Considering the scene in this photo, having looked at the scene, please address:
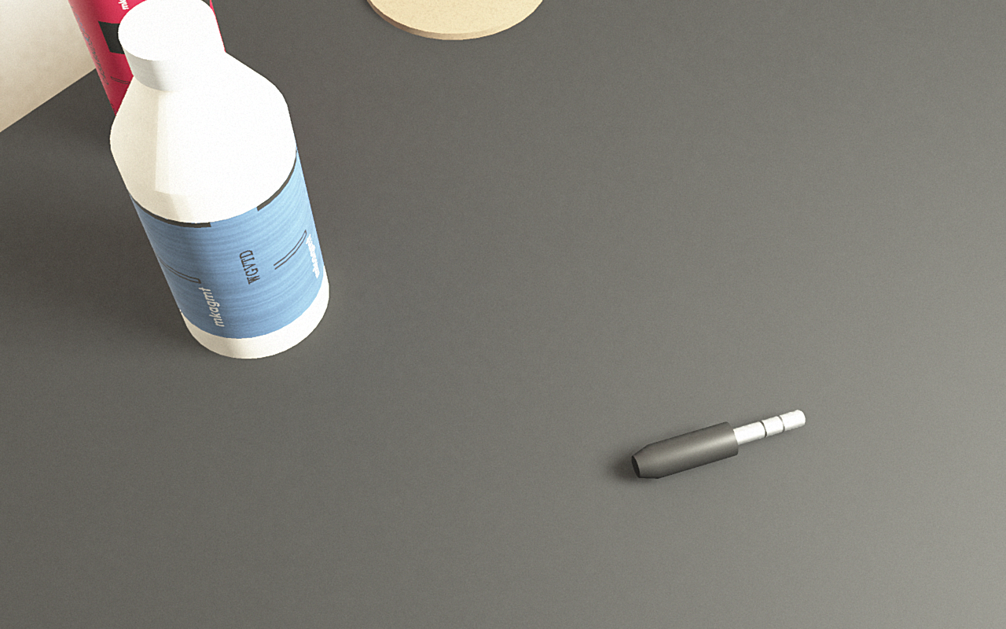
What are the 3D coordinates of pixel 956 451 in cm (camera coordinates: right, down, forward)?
(17.4, 5.3, 43.3)

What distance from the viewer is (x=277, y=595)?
40.3 centimetres

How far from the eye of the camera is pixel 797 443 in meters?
0.44

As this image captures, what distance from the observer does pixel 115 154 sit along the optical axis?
0.38 m

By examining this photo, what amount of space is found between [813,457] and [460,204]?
18.7 centimetres

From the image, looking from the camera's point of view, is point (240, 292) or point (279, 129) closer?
point (279, 129)

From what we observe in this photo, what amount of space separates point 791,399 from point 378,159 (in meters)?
0.21

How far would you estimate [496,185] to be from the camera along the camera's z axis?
0.51 metres

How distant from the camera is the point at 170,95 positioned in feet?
1.18

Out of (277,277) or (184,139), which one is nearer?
(184,139)

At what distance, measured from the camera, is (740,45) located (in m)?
0.56

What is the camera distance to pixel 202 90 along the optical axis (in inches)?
14.26

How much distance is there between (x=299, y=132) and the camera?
0.53 m

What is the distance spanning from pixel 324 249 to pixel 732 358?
0.18 meters

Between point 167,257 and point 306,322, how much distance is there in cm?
6.8

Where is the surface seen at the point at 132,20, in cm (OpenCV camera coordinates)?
(-11.7, -9.2, 35.6)

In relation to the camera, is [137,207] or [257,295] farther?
[257,295]
